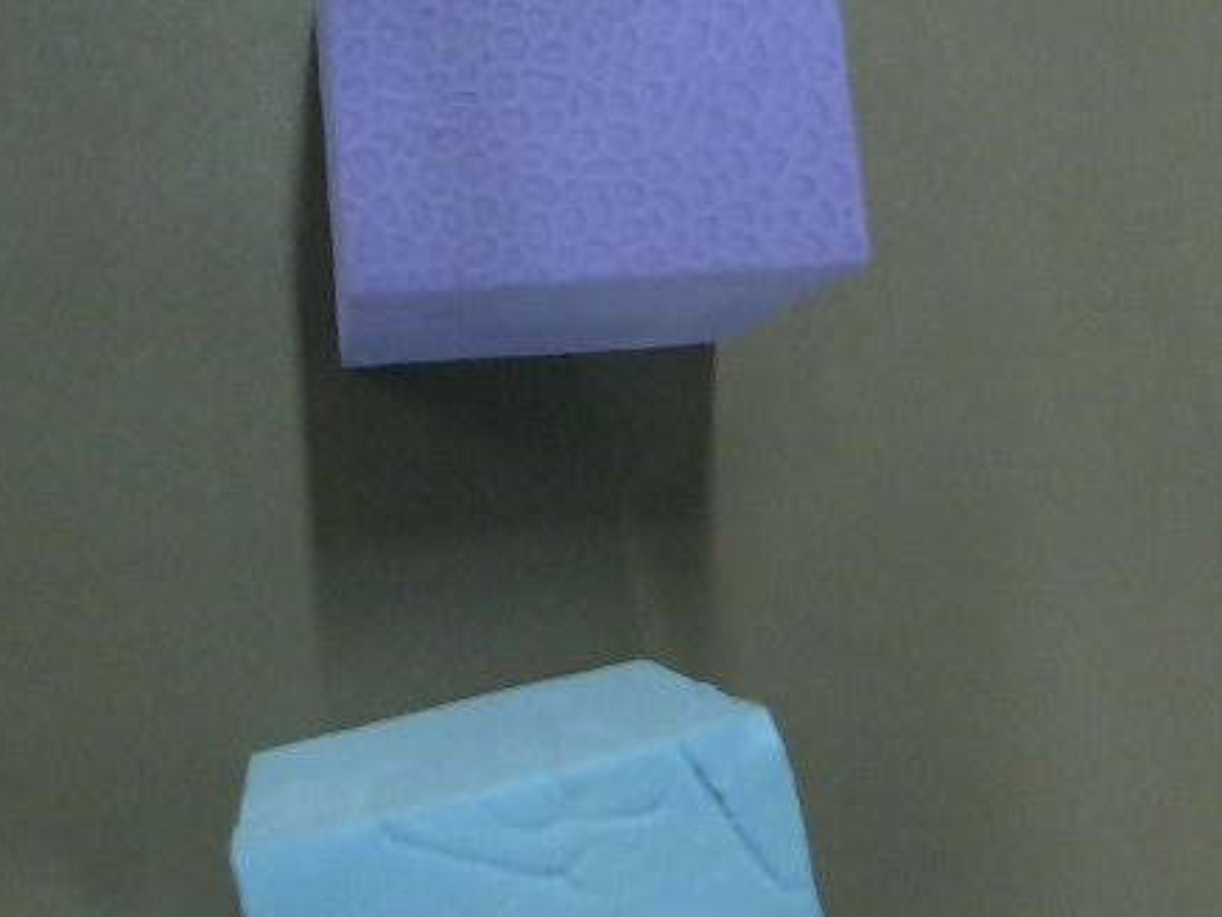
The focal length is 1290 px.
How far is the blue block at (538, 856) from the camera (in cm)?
14.0
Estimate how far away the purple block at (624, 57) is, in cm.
15.0
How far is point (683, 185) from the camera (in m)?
0.146
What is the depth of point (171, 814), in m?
0.190
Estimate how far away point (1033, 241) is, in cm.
21.3
